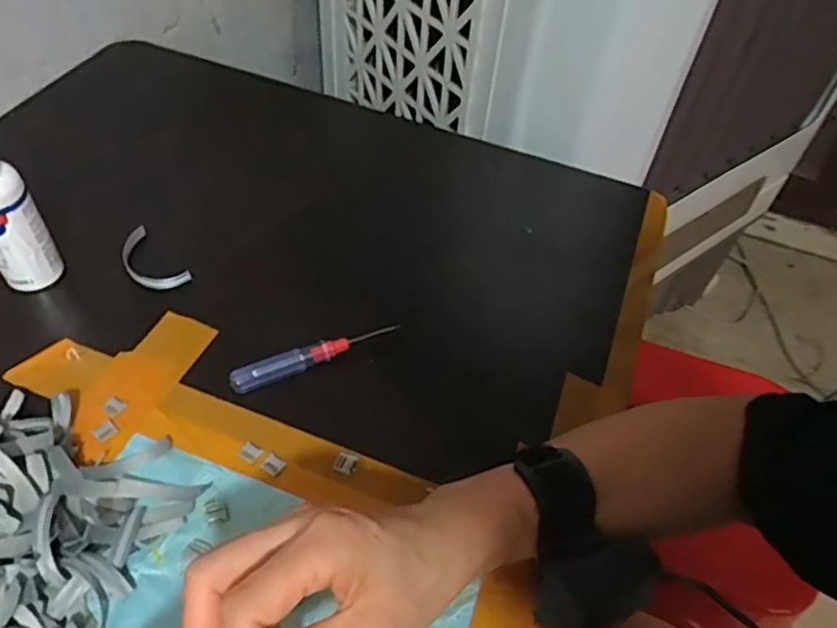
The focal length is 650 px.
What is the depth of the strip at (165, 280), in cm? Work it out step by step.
Opposite edges: (128, 234), (181, 286)
Real span across the line of sight ≈ 5.7 cm
Span in the image = √((181 − 128)² + (286 − 234)²) = 74 px
Distance = focal length × real span / span in the image = 650 × 5.7 / 74 = 50.1 cm
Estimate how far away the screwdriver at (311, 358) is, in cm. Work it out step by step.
Opposite edges: (231, 387), (398, 325)
Real span across the line of sight ≈ 12.4 cm
Span in the image = √((398 − 231)² + (387 − 325)²) = 178 px
Distance = focal length × real span / span in the image = 650 × 12.4 / 178 = 45.3 cm
